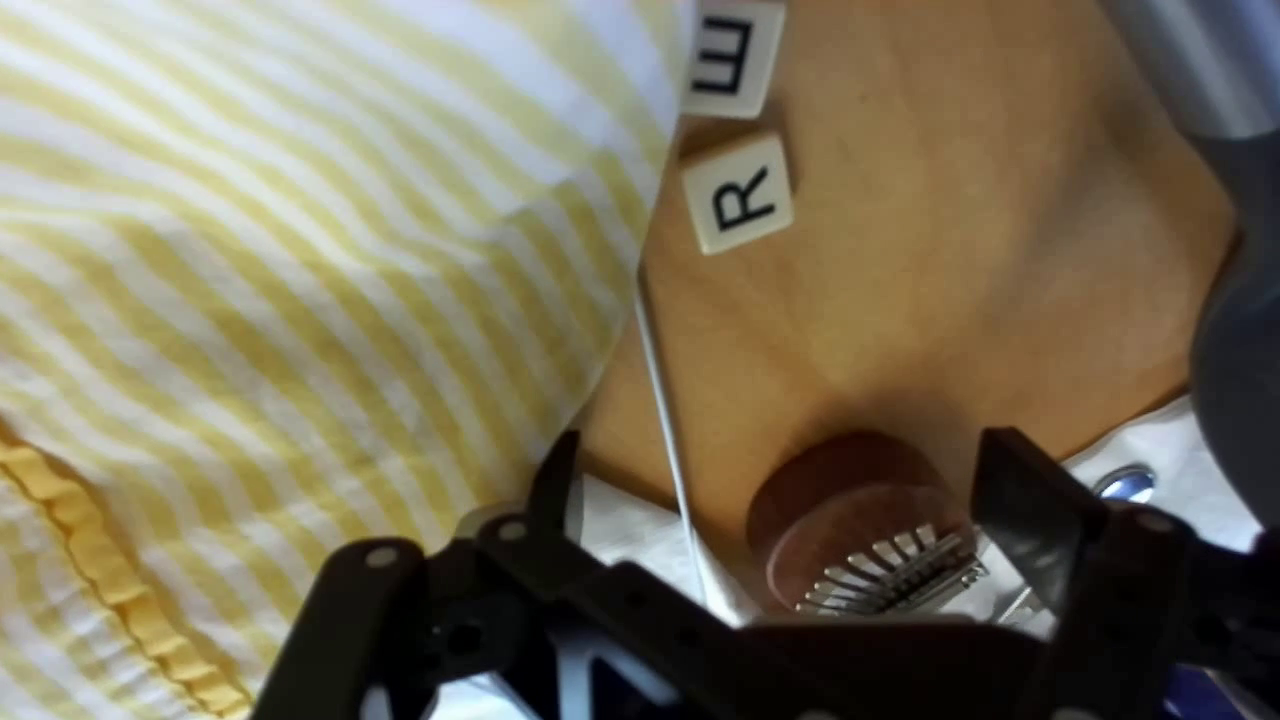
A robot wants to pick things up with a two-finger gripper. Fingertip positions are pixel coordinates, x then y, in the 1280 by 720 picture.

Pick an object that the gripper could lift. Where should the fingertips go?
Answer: [[731, 517], [988, 532]]

